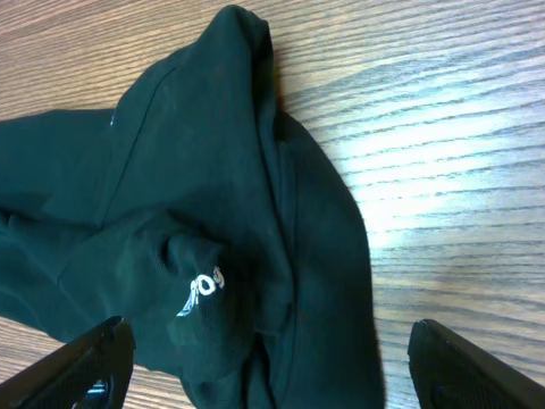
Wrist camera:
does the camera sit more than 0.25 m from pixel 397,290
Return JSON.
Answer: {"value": false}
